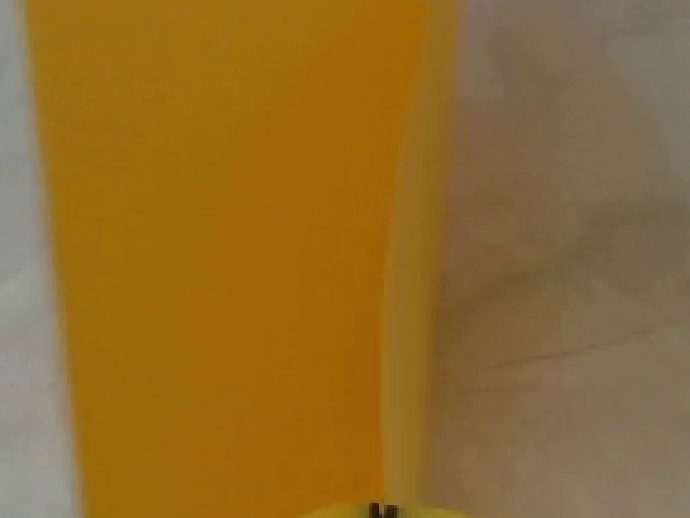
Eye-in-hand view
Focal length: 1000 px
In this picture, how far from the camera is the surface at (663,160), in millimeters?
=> 148
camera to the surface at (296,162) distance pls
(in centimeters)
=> 19
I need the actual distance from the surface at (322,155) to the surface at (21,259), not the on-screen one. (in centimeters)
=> 9
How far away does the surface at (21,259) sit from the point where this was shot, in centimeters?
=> 24
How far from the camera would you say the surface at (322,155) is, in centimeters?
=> 18
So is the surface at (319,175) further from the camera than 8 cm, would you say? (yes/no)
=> yes
